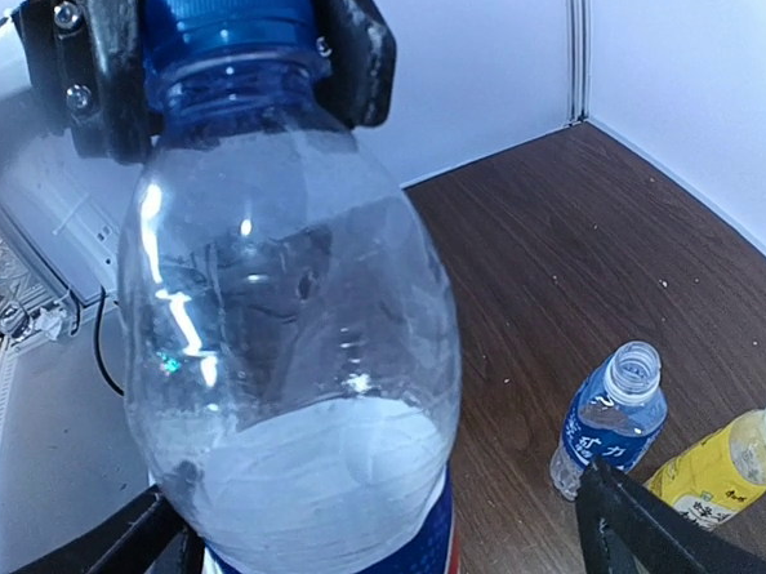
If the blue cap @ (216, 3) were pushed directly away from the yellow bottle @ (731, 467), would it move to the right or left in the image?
left

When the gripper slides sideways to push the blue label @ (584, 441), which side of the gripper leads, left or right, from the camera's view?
right

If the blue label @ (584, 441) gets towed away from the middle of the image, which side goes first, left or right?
right

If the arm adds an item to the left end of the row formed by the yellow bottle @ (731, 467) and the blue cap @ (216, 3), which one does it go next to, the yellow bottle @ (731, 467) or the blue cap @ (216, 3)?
the blue cap

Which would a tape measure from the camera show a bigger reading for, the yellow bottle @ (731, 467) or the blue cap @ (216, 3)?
the yellow bottle

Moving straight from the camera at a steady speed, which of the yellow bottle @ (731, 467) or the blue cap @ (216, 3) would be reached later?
the yellow bottle

